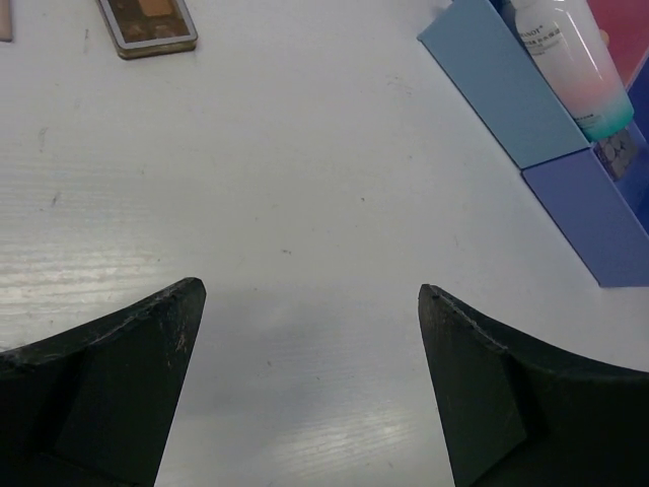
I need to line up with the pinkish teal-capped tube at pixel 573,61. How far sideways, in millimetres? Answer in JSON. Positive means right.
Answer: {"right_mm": 190}
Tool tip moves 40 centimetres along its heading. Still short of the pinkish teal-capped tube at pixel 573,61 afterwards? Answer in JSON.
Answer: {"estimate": false}
